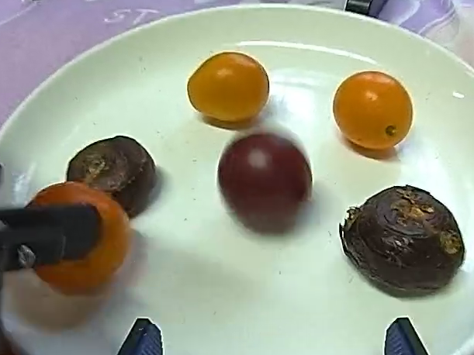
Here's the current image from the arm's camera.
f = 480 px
### If you rotated this photo by 180 degrees, would the small orange fruit at (373, 111) be the lower of the two, compared with the dark round fruit at (403, 240)?
A. no
B. yes
B

### From this camera angle, which side of the small orange fruit at (373, 111) should you avoid searching to find the yellow-orange tomato at (226, 86): right or left?
A. right
B. left
A

### In standard image pixel coordinates, would the check x(the small orange fruit at (373, 111)) > x(the yellow-orange tomato at (226, 86)) pass?
A. no
B. yes
B

